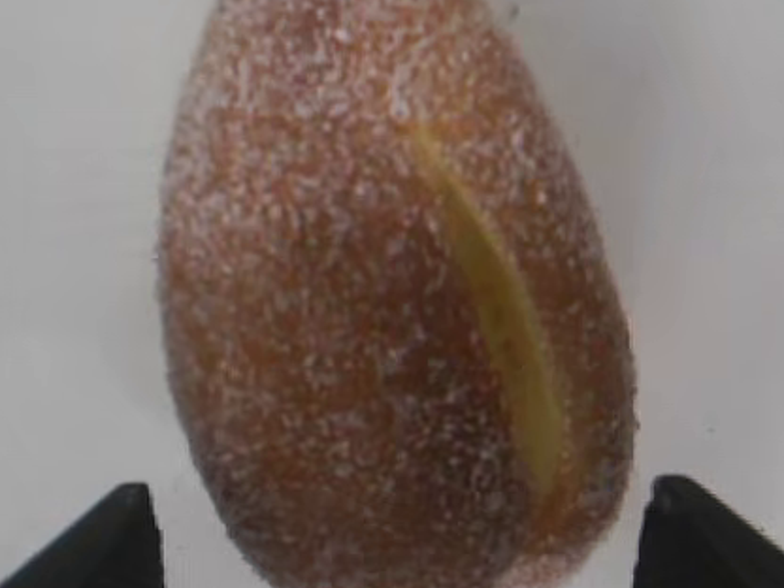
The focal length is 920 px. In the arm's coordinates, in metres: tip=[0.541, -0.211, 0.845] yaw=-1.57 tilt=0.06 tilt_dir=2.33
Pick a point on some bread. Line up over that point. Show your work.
Bread: pixel (396, 338)
Where the gripper would land: (394, 508)
Gap right in the picture ≈ 0.001 m
Gap up in the picture ≈ 0.026 m
Picture right, in the arm's axes = (cos(yaw), sin(yaw)) = (cos(-1.57), sin(-1.57)) = (0.001, -1.000)
Picture up, in the arm's axes = (-sin(yaw), cos(yaw)) = (1.000, 0.001)
Move = gap right × picture right + gap up × picture up = 0.001 × (0.001, -1.000) + 0.026 × (1.000, 0.001) = (0.026, -0.001) m
Target = tip + move = (0.541, -0.211) + (0.026, -0.001) = (0.567, -0.212) m
Length of the move = √(0.026² + (-0.001)²) = 0.026 m
Lined up before the move (within 0.02 m)? 0.026 ≥ 0.02, so no
